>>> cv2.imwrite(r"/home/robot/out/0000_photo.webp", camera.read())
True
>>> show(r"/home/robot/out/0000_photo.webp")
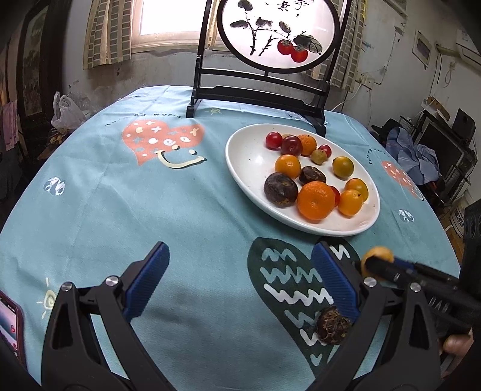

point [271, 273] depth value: 0.169 m.
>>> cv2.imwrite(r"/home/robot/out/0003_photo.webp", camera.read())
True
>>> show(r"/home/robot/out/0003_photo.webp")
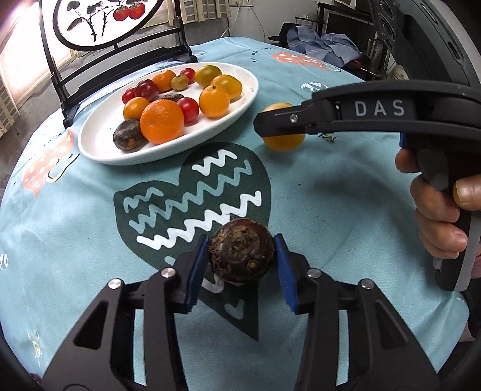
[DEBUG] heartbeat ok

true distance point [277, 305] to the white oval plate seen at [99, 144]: 0.264 m.
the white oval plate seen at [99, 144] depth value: 0.186 m.
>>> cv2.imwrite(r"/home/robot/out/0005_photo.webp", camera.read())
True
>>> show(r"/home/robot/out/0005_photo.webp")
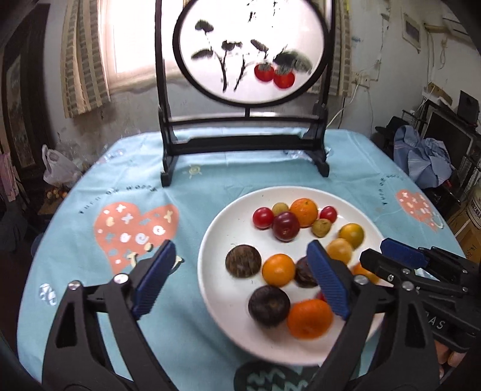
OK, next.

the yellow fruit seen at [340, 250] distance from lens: 0.190 m.
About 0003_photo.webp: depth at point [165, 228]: 0.134 m.
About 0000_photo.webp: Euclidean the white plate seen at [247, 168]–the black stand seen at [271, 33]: 0.361 m.
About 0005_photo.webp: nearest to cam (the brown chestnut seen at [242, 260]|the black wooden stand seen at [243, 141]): The brown chestnut.
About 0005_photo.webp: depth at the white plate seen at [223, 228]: 0.243 m.
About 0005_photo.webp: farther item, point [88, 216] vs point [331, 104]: Point [331, 104].
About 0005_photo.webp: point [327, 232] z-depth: 0.243 m.
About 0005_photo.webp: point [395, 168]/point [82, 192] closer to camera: Point [82, 192].
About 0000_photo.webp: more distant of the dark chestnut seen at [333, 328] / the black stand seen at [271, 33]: The black stand.
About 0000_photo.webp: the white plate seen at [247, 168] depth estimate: 0.270 m.
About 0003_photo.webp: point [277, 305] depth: 0.101 m.
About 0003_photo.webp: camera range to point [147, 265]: 0.118 m.
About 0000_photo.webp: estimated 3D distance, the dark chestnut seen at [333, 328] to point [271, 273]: 0.086 m.
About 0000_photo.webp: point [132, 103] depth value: 0.406 m.
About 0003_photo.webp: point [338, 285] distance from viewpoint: 0.072 m.
